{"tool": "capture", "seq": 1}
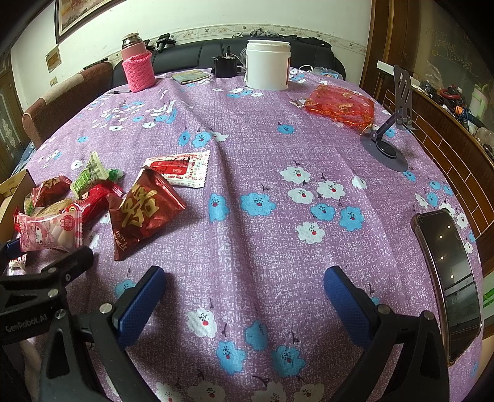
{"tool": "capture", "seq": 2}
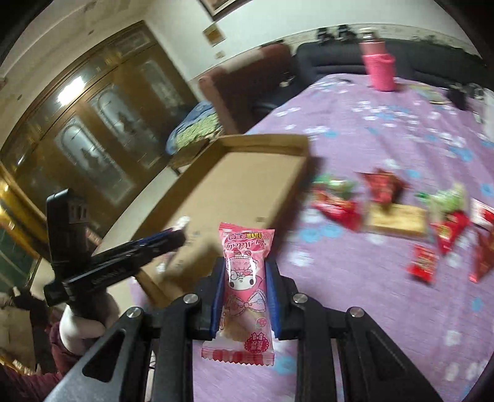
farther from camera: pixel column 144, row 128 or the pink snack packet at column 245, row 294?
The more distant is pixel column 144, row 128.
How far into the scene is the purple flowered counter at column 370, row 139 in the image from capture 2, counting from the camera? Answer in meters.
The purple flowered counter at column 370, row 139 in the image from capture 2 sits about 0.248m away.
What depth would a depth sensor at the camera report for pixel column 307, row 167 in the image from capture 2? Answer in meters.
Pixel column 307, row 167 in the image from capture 2 sits about 0.260m away.
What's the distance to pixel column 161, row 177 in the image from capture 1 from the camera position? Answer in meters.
Pixel column 161, row 177 in the image from capture 1 sits about 0.127m away.
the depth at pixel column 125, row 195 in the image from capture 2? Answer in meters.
It's about 2.682m away.
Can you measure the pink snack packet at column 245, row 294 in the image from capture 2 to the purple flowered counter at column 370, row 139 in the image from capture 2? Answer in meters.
My estimate is 0.307m.
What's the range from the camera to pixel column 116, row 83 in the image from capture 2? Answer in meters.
Looks like 1.886m.
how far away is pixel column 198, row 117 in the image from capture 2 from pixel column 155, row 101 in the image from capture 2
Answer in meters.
The distance is about 1.037m.
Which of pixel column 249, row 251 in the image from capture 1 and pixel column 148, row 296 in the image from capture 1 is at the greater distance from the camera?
Pixel column 249, row 251 in the image from capture 1 is further.
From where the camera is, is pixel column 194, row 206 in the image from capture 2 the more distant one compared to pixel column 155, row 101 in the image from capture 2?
No.
